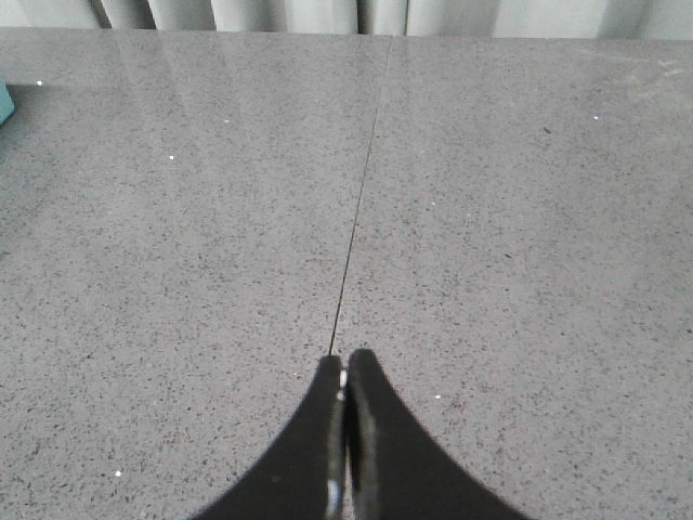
[INFO] the point at 73,29 camera range: 73.2 centimeters
[INFO] measured distance the point at 546,496 to the point at 661,228: 23.8 centimeters
[INFO] the point at 315,301 / the point at 473,285 distance: 11.7 centimeters
[INFO] the point at 546,496 depth (from camera): 29.0 centimeters
[INFO] the point at 36,399 to the point at 278,121 dist: 33.3 centimeters
[INFO] the point at 661,228 camera range: 41.6 centimeters
[INFO] the point at 473,285 camera range: 39.0 centimeters
[INFO] the point at 315,301 z-depth: 39.0 centimeters
